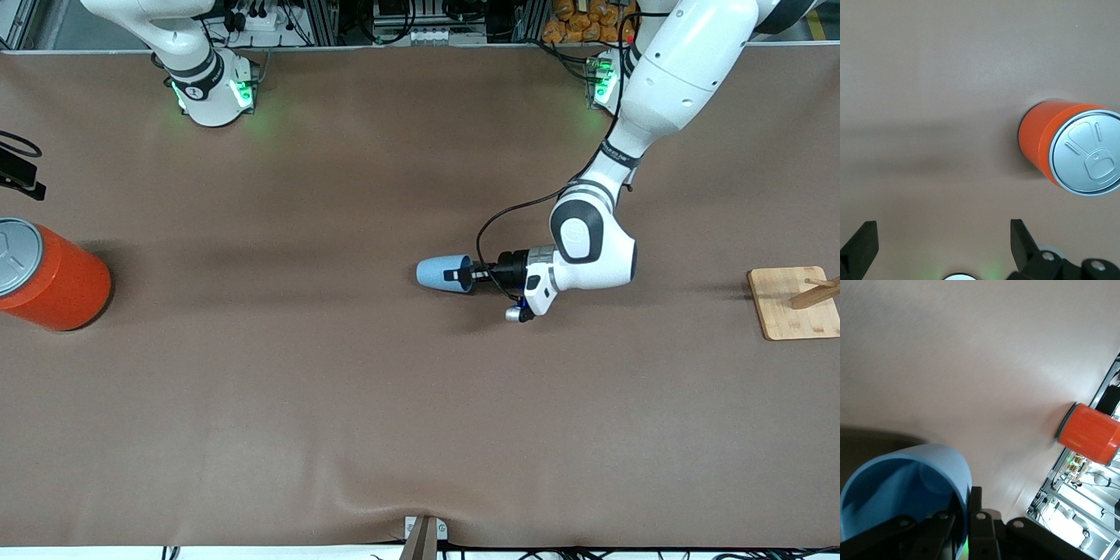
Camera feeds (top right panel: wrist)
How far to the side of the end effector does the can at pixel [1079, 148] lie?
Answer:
I need to move sideways to line up with the can at pixel [1079, 148], and the move is 23.5 cm right.
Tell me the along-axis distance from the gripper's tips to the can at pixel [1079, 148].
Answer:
The axial distance from the jaws to the can at pixel [1079, 148] is 25.1 cm.
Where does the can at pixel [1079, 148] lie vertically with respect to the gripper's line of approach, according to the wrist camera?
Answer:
Aligning the fingers with the can at pixel [1079, 148], as seen in the wrist camera, takes a vertical move of 1.6 cm up.
